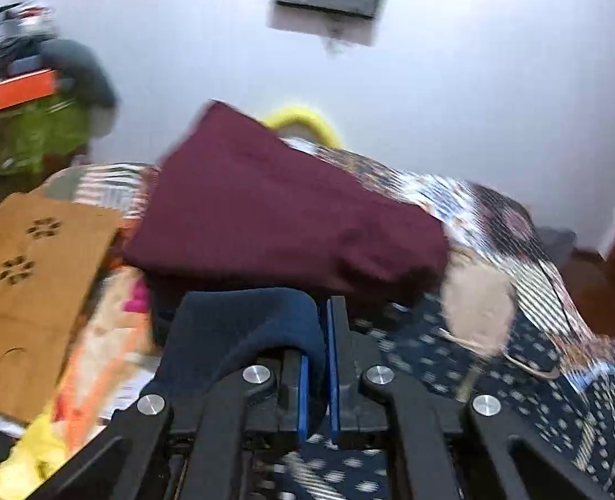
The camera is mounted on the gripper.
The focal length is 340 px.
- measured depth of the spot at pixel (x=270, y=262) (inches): 9
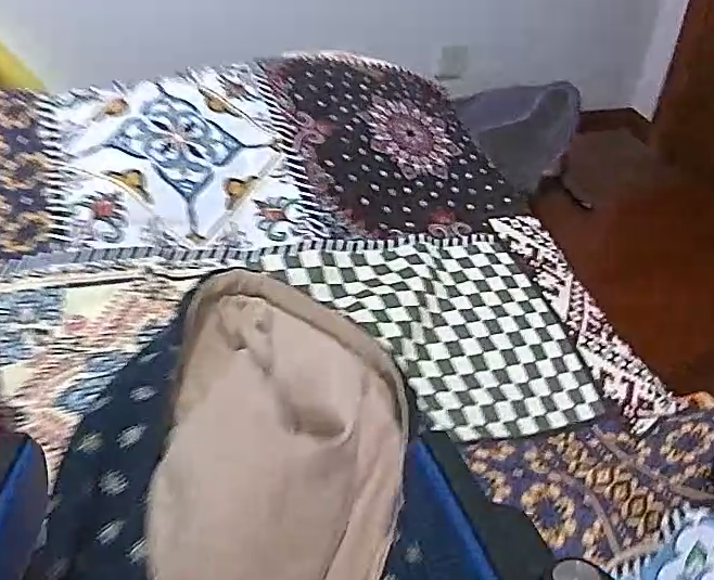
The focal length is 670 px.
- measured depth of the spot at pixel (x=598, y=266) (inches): 59
